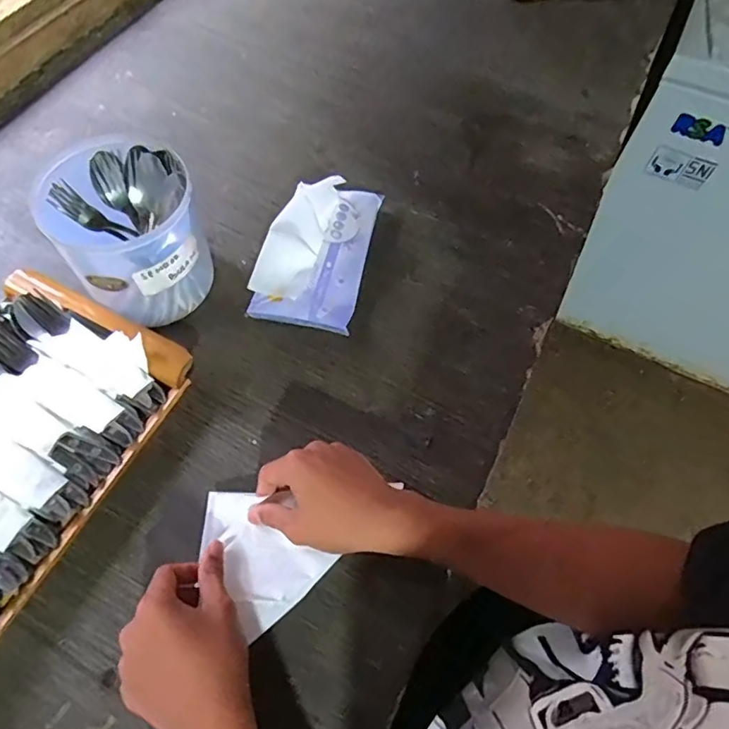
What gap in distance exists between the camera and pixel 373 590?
0.443 metres

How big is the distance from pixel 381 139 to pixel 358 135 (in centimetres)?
3.1

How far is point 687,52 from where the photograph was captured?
40.32 inches

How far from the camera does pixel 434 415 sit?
0.530 meters

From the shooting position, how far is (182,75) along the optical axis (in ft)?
2.494

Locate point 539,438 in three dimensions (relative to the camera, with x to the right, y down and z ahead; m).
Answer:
(0.525, 0.223, 1.613)

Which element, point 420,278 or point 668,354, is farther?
point 668,354

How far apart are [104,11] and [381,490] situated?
0.869m

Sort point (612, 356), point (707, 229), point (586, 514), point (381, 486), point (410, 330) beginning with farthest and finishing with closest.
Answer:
point (612, 356)
point (586, 514)
point (707, 229)
point (410, 330)
point (381, 486)

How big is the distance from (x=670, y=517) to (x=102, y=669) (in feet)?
5.199

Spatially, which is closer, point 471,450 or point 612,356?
point 471,450

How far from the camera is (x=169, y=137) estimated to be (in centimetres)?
69.5

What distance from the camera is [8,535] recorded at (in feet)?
1.391

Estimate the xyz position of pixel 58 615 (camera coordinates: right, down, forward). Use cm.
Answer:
(-25.2, 20.7, 42.9)

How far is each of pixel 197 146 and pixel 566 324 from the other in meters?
1.372

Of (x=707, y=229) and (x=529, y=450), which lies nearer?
(x=707, y=229)

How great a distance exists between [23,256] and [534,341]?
0.588 metres

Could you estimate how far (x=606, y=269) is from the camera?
1.507m

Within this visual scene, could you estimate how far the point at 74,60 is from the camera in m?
0.783

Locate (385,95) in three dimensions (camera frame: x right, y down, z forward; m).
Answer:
(0.029, -0.379, 0.741)

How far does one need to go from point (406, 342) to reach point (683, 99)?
91.1 centimetres

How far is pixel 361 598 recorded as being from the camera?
1.448 ft

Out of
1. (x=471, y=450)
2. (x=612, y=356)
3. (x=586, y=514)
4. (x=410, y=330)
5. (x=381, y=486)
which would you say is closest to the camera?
(x=381, y=486)
